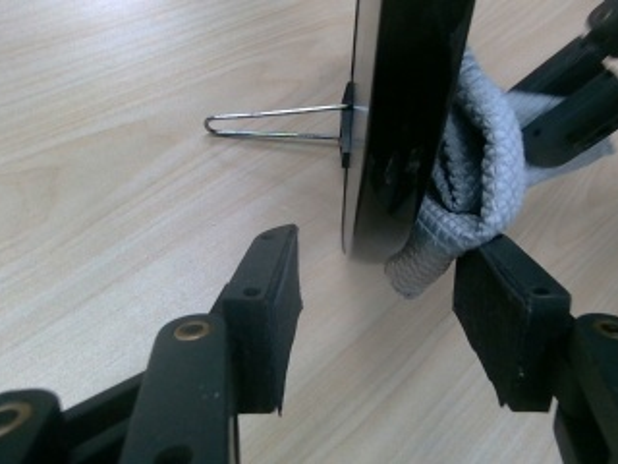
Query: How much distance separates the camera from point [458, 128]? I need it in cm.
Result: 11.1 centimeters
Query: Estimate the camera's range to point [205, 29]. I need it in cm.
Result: 25.0 centimeters
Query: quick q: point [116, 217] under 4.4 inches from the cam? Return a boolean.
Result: false
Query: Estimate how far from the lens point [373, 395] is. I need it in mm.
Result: 179 millimeters
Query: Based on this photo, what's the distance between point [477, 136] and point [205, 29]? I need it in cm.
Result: 19.9 centimeters
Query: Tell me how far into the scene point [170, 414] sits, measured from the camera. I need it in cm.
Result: 5.5 centimeters
